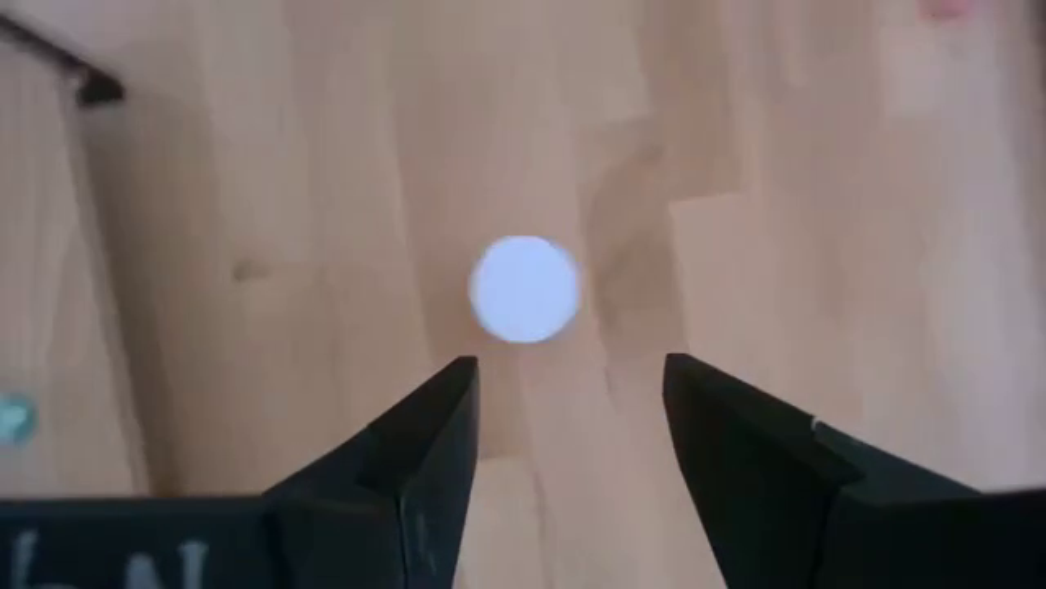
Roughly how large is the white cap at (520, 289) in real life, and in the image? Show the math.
True size ≈ 4.5 cm
Edge pixels: (469, 289), (579, 289)
Size in the image = 579 - 469 = 110 px
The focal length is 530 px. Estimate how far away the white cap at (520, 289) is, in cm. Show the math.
Depth = focal length · true size / size in the image = 530 · 4.5 / 110 = 21.7 cm
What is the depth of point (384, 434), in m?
0.070
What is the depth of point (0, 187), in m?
0.227
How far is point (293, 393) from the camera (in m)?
0.279
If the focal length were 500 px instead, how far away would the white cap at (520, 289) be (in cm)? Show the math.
Depth = focal length · true size / size in the image = 500 · 4.5 / 110 = 20.5 cm
